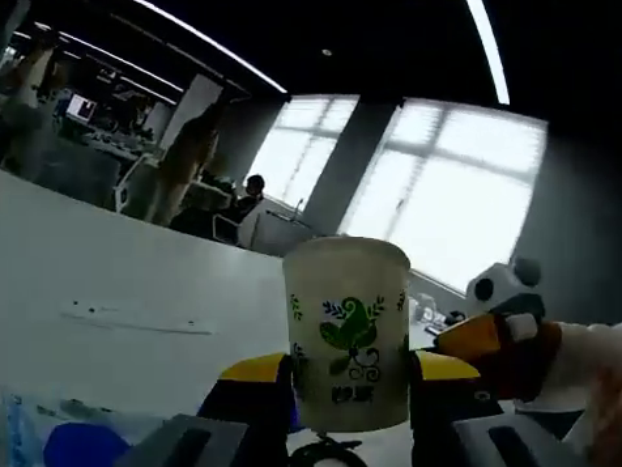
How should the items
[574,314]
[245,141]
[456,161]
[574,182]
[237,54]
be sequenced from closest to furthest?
1. [574,314]
2. [574,182]
3. [456,161]
4. [237,54]
5. [245,141]

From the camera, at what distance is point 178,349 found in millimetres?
376

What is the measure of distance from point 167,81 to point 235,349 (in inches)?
238.22

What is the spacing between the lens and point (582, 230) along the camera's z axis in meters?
1.35

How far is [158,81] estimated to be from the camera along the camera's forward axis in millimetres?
4449

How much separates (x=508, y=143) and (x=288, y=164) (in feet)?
9.59

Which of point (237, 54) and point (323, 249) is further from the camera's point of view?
point (237, 54)

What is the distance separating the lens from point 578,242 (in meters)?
1.35

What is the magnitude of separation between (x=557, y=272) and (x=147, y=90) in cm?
680.5

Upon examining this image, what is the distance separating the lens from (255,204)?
2.95 m

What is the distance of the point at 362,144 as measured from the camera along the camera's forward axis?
3098 mm

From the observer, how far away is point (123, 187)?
6.376 feet

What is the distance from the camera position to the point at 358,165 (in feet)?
10.00

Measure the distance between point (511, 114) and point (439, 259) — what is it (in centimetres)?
162.0

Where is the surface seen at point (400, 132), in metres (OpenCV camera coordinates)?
(0.982, -1.142, 2.844)

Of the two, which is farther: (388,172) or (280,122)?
(280,122)

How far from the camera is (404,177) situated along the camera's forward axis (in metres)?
2.69

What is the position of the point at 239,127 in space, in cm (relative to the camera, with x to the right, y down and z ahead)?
(-152.4, -216.3, 530.0)

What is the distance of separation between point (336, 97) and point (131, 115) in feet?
12.78

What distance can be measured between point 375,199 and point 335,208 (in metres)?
0.49

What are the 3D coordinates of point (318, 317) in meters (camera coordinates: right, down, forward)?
(0.002, 0.032, 0.101)

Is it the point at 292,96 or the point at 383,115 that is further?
the point at 292,96

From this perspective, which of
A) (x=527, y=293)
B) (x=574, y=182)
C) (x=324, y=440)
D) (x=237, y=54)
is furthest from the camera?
(x=237, y=54)
